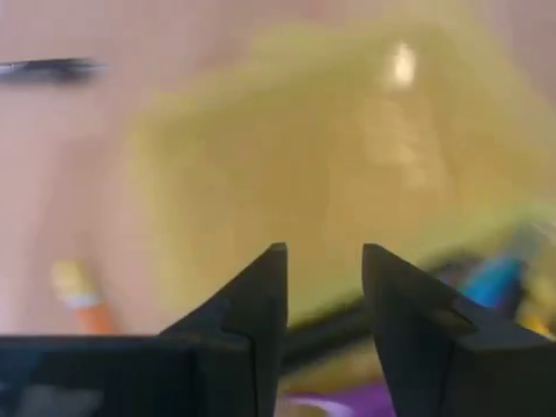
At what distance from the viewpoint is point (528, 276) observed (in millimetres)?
183

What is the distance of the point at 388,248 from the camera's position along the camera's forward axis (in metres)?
0.202

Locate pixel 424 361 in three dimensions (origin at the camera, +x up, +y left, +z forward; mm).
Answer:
(-28, -27, 67)

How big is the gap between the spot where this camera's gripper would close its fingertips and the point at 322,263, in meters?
0.096

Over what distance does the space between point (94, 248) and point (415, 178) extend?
0.621 ft

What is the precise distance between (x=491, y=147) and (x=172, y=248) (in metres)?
0.193

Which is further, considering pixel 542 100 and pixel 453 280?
pixel 542 100

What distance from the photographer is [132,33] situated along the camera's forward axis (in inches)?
9.87

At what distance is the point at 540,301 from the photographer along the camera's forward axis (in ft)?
0.592

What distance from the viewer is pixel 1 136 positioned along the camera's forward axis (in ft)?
0.790

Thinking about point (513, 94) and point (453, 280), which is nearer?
point (453, 280)

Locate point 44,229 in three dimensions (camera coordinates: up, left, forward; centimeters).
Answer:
(-1.3, 13.8, 22.3)

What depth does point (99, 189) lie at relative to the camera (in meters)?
0.226

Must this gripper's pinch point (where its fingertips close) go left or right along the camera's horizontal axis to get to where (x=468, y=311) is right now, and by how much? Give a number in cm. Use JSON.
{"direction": "right", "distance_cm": 2.1}

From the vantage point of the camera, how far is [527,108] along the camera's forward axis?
214mm

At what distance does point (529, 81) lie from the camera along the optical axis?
0.716 ft

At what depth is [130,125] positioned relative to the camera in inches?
9.23

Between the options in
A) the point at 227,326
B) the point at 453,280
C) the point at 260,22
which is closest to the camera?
the point at 227,326

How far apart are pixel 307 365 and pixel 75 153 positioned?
0.186 m

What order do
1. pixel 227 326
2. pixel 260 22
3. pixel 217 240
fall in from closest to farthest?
pixel 227 326 < pixel 217 240 < pixel 260 22

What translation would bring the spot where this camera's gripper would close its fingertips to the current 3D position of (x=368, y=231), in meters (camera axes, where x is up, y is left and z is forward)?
(0.006, -0.037, 0.097)

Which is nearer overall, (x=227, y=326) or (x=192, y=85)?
(x=227, y=326)

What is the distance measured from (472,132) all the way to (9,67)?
0.981 ft

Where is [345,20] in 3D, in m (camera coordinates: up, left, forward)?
(0.122, -0.044, 0.239)

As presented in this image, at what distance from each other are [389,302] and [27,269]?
0.715 ft

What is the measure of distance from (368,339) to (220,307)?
13.4 centimetres

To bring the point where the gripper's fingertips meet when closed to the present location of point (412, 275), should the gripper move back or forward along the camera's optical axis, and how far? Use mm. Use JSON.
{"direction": "back", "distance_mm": 24}
